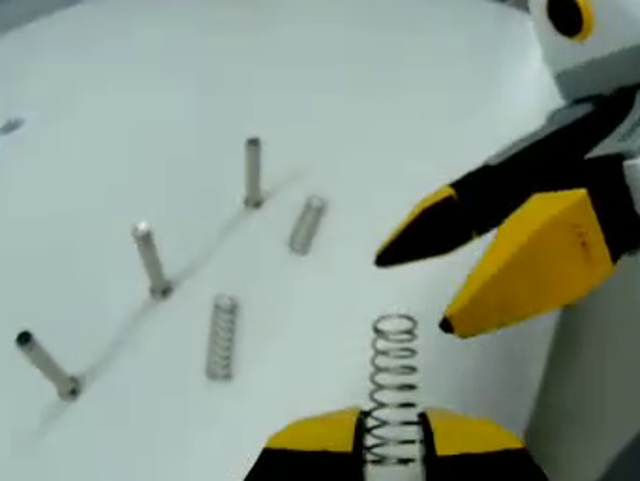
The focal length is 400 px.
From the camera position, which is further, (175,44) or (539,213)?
(175,44)

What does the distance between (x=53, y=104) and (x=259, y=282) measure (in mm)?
397

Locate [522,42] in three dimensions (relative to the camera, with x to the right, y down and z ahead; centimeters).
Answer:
(50.8, -51.5, 84.0)

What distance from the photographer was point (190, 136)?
37.7cm

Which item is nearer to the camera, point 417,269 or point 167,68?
point 417,269

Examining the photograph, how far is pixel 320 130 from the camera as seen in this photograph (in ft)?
1.319

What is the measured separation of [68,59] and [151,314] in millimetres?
537

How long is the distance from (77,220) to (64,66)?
0.385 metres

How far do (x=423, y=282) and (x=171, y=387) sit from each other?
182 mm

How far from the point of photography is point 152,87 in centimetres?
44.8

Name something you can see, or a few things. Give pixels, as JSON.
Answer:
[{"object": "spring", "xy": [393, 372]}]

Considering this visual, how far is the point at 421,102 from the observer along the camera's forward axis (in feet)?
1.567

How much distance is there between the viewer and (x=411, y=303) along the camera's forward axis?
26.4 cm

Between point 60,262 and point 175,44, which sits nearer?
point 60,262

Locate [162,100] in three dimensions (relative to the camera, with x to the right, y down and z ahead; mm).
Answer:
(-191, -160, 426)

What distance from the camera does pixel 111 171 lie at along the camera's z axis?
13.03 inches

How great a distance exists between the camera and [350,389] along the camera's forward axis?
21.8 centimetres

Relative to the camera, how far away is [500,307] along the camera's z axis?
0.102m
